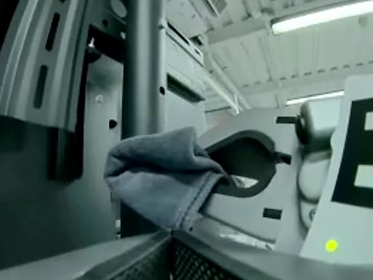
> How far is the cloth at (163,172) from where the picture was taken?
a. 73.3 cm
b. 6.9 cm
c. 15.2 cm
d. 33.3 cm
c
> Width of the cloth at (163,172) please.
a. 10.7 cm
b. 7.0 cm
b
